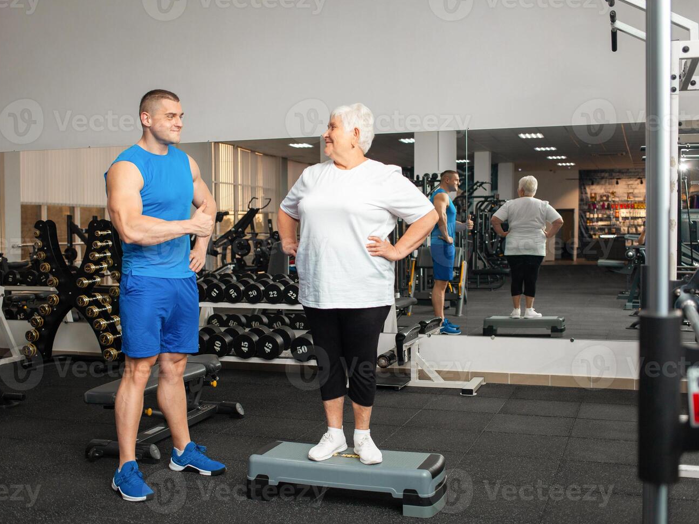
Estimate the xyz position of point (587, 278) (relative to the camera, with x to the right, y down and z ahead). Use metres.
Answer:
(1.40, 0.10, 4.04)

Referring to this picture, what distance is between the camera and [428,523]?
2.12 meters

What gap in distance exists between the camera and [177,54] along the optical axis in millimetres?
4878

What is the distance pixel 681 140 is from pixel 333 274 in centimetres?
256

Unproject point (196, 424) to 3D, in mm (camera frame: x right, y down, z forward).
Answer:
(-728, 774, 3261)

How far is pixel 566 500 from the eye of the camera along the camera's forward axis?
228 cm

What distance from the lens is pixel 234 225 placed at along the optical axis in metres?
5.45

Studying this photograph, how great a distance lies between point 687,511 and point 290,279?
2871mm

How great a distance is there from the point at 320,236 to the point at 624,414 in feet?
6.66

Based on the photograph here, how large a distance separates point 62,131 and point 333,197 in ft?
12.0

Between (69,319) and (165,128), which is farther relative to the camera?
(69,319)

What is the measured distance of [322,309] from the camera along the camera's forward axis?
2.21m

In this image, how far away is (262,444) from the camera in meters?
2.95

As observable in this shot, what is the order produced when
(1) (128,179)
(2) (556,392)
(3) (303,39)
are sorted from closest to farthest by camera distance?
(1) (128,179)
(2) (556,392)
(3) (303,39)

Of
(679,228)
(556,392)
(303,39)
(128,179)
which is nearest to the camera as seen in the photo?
(128,179)

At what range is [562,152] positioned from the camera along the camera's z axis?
13.6 ft

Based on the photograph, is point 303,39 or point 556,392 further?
point 303,39

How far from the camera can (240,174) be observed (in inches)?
193

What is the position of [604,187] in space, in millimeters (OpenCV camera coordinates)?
(1545, -454, 4174)

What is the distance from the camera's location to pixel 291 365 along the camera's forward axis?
4674 millimetres

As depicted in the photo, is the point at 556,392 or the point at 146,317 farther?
the point at 556,392

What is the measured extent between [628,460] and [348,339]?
1281 millimetres

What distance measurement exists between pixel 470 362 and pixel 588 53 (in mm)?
1963
